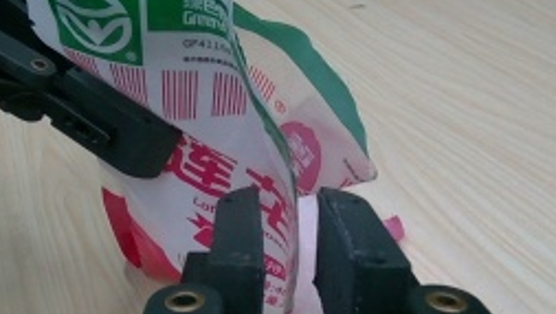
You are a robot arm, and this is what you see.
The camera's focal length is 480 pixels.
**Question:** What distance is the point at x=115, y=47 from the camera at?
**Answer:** 12.9 cm

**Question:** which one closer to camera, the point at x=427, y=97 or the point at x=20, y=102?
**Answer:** The point at x=20, y=102

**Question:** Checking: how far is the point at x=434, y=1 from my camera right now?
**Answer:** 47.6 cm

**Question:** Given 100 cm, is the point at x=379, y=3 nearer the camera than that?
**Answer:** Yes

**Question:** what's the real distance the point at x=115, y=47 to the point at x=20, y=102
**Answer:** 3.8 cm

